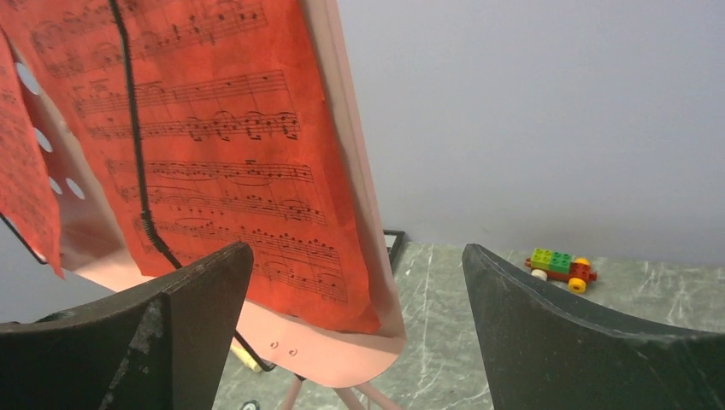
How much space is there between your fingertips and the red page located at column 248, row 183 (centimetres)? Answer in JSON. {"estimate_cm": 6.2}
